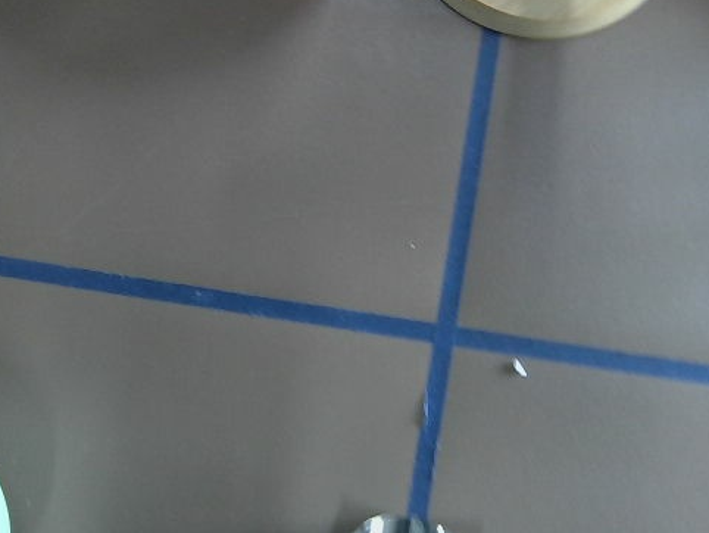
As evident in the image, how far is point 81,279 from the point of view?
334 mm

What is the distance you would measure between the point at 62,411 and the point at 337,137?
0.19m

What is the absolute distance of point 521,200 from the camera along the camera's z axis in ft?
1.12

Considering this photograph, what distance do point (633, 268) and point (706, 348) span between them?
53 millimetres

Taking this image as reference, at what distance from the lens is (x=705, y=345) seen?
1.118 feet

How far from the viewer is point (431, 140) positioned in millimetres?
343

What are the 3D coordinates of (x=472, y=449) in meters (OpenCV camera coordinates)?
(0.057, 0.089, 0.335)

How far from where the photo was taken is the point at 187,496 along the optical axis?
1.083 ft

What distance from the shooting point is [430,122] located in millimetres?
343

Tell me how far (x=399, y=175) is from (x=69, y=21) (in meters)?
0.19

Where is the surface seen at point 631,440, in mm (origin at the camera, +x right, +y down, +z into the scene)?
(135, 85, 337)

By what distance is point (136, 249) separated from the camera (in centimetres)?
33.6

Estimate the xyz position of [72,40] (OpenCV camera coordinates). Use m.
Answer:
(-0.144, -0.115, 0.340)

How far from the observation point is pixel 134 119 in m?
0.34

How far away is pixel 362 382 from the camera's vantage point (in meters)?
0.34

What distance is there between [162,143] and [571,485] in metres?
0.26

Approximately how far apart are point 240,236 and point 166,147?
58 millimetres

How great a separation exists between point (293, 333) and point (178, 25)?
16.7cm
